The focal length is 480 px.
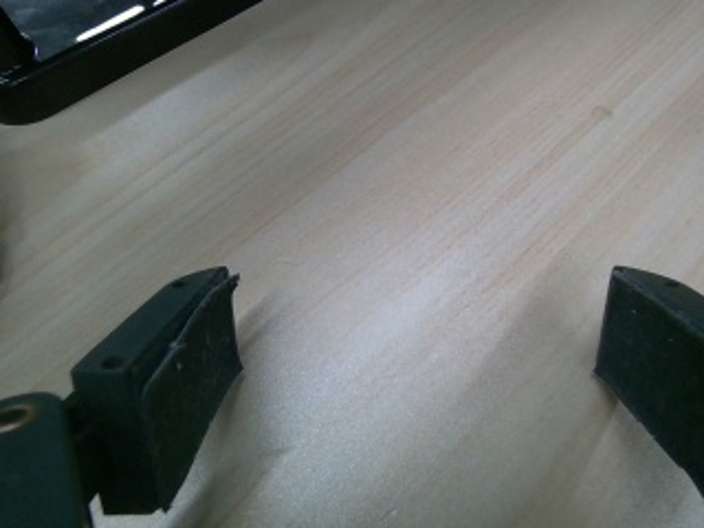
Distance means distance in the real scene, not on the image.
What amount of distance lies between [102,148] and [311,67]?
65 mm

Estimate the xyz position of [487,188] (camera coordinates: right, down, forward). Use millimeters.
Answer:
(36, -20, 125)

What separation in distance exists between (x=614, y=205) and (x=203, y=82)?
0.404 ft

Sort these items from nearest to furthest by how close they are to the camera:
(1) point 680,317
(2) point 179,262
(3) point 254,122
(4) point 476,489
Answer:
(1) point 680,317 → (4) point 476,489 → (2) point 179,262 → (3) point 254,122

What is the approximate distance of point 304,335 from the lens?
0.108 metres

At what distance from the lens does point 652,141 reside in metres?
0.130

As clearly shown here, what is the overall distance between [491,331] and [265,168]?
73 mm

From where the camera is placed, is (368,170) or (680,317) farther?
(368,170)

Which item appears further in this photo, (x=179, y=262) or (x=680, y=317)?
(x=179, y=262)

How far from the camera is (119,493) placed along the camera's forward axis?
62mm

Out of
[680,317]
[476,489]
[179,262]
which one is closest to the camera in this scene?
[680,317]

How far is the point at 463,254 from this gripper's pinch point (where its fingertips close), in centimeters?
1.6

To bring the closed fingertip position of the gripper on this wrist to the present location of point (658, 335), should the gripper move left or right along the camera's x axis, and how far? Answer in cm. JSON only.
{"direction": "right", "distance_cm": 3.2}

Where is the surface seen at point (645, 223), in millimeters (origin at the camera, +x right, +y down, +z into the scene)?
(75, -10, 118)

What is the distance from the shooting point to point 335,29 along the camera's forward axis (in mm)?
158

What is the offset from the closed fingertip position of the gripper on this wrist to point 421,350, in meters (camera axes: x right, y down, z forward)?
(0.001, 0.012, -0.008)

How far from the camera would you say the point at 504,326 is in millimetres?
107

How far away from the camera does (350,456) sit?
0.312 feet

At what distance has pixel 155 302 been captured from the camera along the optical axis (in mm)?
76

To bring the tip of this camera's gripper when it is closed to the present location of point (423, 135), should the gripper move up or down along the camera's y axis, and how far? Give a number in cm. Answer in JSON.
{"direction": "up", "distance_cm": 4.4}

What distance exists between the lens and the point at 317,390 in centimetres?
10.2

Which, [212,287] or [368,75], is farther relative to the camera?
[368,75]

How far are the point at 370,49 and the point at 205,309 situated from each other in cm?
11.0

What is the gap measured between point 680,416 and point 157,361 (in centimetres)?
7.5

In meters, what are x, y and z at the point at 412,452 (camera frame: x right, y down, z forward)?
(0.012, 0.038, 0.095)

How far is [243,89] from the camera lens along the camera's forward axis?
14.6 centimetres
